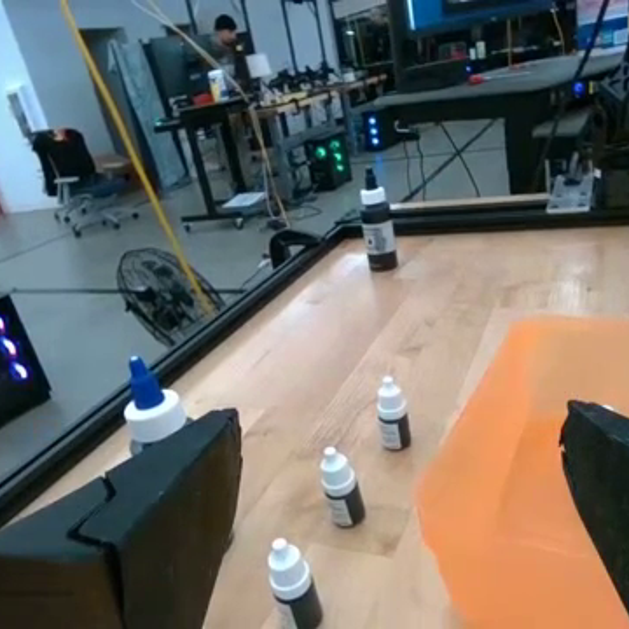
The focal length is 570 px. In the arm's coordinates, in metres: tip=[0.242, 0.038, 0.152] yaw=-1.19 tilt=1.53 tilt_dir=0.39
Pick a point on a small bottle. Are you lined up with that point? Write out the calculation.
Small bottle: at (338, 474)
Going straight down, the gripper lands: below the picture
Offset right in the picture: about -0.033 m
Offset up in the picture: about 0.151 m
Picture right, in the arm's axes = (cos(yaw), sin(yaw)) = (cos(-1.19), sin(-1.19)) = (0.372, -0.928)
Picture up, in the arm's axes = (-sin(yaw), cos(yaw)) = (0.928, 0.372)
Move = offset right * picture right + offset up * picture up = -0.033 * (0.372, -0.928) + 0.151 * (0.928, 0.372) = (0.128, 0.087) m
New position = tip + move = (0.242, 0.038) + (0.128, 0.087) = (0.370, 0.125) m
Length of the move = sqrt(0.128^2 + 0.087^2) = 0.155 m
Lined up (within 0.02 m)? 0.155 >= 0.02, so no
